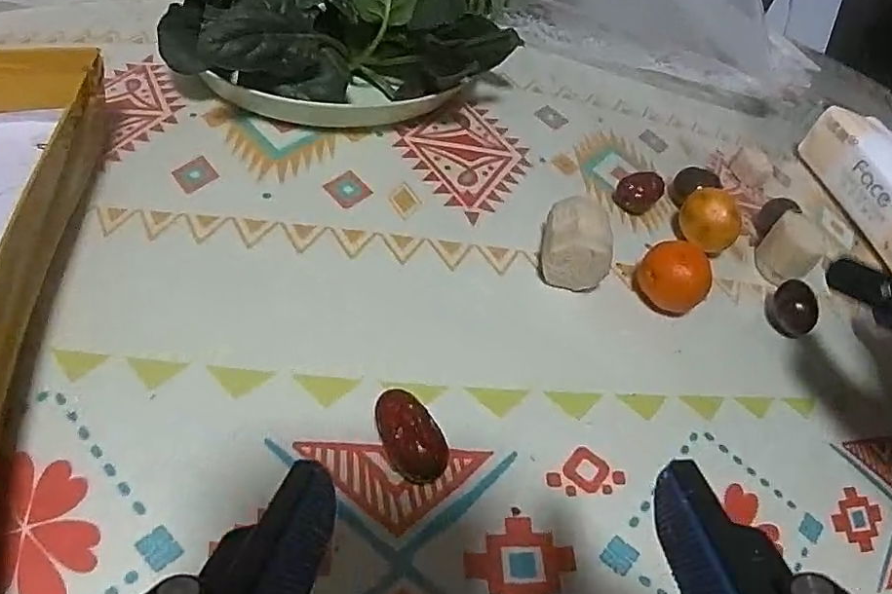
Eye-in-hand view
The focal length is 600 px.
**Once the image is turned upside down by a half-turn rotation, is the dark round fruit at (x=792, y=306) on the right or left of the beige chunk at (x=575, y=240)?**
left

**With the camera looking straight north, which compass direction, east or west, leads from the dark round fruit at (x=792, y=306) toward the beige chunk?**
west

